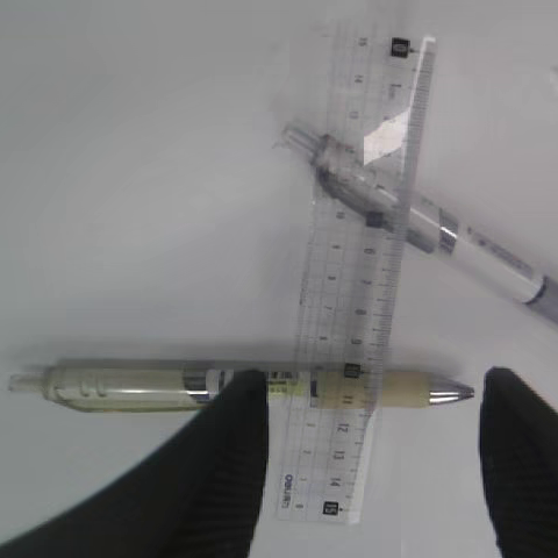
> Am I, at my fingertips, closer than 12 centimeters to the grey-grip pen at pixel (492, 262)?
Yes.
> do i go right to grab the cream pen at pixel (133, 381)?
No.
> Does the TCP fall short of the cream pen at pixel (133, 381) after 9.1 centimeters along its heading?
No.
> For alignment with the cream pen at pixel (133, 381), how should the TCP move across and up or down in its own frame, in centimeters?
Left: 8 centimeters, down: 3 centimeters.
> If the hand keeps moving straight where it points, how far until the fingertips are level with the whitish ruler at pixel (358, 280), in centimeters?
7 centimeters.
